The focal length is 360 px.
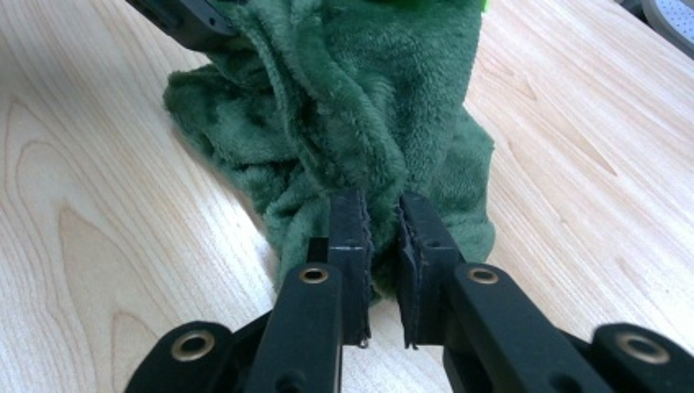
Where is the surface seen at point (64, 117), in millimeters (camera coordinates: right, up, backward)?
(-144, 40, -180)

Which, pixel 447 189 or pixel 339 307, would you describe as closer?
pixel 339 307

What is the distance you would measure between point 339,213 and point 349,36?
0.237 ft

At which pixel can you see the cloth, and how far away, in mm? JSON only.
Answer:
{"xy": [360, 99], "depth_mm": 103}

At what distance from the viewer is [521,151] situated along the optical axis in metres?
0.226

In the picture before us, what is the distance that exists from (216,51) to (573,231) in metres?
0.210

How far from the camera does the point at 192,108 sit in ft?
0.557

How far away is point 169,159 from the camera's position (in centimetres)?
18.0

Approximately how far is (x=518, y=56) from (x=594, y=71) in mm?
68

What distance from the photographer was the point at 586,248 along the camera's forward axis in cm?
20.0

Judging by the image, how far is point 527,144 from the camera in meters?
0.230

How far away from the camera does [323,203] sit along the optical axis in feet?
0.424

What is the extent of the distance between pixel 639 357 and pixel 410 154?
0.246ft

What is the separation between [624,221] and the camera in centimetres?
21.5

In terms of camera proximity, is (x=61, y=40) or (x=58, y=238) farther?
(x=61, y=40)

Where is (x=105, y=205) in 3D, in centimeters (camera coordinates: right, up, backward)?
(-11.1, -0.4, -16.3)

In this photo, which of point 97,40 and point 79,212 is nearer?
point 79,212

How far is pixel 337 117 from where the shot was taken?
0.111 metres
